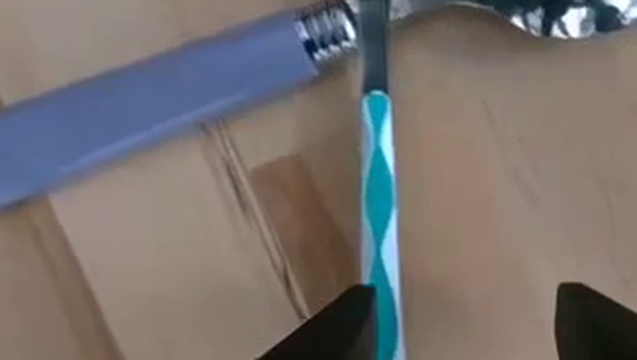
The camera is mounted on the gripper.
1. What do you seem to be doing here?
I seem to be reaching for a utensil to pick it up.
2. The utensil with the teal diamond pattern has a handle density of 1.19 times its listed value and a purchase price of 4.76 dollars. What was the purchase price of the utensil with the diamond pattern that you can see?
Its purchase price was 4.76 dollars.
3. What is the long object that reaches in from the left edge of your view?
It is a utensil with a lavender handle, apparently a spoon.
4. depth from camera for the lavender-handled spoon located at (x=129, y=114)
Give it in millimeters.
Around 126 millimeters
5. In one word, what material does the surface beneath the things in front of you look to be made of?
Wood
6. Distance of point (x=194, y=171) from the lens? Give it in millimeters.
Around 130 millimeters
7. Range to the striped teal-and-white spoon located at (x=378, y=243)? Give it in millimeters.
Around 112 millimeters
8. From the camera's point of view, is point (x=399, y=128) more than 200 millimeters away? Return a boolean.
False
